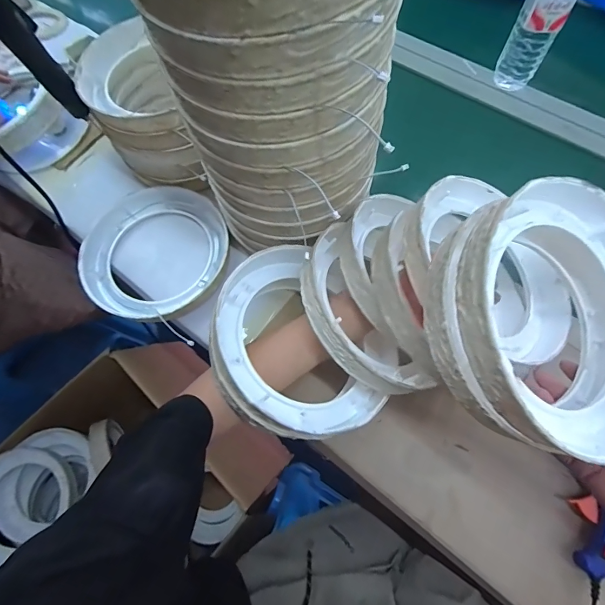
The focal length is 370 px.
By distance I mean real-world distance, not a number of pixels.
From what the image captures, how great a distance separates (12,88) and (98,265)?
1.564ft

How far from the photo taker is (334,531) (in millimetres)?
571

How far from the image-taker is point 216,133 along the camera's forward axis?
1.056 feet

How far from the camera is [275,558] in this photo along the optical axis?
21.27 inches

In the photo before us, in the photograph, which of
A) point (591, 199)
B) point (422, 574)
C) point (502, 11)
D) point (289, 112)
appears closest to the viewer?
point (289, 112)

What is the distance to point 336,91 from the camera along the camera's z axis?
287 mm

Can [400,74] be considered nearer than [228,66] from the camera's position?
No

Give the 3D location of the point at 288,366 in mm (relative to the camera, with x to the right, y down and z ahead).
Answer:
(-16, 74, 437)

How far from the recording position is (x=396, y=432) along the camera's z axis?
0.466m

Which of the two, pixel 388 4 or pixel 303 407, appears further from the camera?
pixel 303 407

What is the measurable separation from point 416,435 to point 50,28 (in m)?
1.081

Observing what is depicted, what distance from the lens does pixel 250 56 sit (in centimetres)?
24.6

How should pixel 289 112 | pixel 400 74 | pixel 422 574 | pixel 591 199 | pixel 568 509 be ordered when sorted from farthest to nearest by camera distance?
pixel 400 74
pixel 422 574
pixel 568 509
pixel 591 199
pixel 289 112

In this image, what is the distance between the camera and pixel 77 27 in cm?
79.7

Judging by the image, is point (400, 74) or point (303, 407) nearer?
point (303, 407)

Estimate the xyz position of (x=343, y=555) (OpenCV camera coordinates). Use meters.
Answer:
(0.057, 0.357, 0.544)

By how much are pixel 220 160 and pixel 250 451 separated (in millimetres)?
637

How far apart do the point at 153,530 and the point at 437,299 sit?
0.914ft

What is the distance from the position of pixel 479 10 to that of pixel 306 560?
1196 millimetres

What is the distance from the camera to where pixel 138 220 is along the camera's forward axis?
0.589 metres

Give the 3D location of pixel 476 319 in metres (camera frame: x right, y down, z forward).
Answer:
(0.120, 0.011, 0.259)

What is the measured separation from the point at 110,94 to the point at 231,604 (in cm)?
69.2

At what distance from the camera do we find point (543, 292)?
1.490 feet
